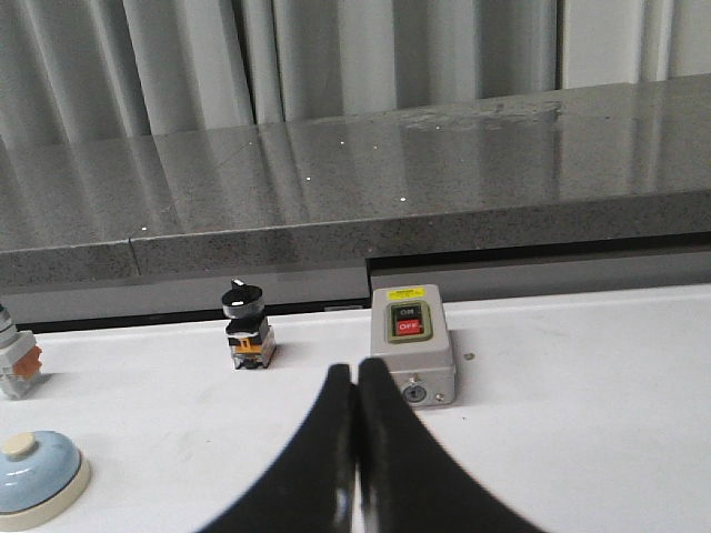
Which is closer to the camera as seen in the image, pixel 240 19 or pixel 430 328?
pixel 430 328

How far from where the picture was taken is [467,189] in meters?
0.552

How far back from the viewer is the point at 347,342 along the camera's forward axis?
49.3cm

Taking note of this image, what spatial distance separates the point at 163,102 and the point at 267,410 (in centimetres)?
89.2

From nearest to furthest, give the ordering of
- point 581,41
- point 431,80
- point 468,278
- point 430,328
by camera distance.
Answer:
1. point 430,328
2. point 468,278
3. point 581,41
4. point 431,80

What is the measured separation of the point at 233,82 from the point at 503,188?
2.355 ft

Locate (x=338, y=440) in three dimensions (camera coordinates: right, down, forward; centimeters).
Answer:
(-0.2, 2.8, 8.1)

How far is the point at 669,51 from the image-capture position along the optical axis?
1012mm

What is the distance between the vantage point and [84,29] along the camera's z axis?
1.108 metres

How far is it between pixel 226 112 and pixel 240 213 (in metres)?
0.619

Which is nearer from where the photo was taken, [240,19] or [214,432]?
[214,432]

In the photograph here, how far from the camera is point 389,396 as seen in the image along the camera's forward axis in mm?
95

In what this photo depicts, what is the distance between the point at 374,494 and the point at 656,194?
0.481m

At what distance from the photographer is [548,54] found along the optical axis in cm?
105.0

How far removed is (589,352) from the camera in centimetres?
43.5

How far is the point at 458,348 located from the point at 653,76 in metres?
0.852

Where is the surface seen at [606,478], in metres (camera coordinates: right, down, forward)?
(0.148, 0.131, 0.322)

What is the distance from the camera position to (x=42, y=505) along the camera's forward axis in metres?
0.340

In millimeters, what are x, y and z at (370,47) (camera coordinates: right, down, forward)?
(36, -409, 1089)

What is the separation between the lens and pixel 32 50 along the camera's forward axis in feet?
3.780

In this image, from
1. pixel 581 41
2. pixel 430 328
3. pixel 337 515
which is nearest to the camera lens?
pixel 337 515

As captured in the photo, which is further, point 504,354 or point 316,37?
point 316,37

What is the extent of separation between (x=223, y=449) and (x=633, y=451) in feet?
0.877
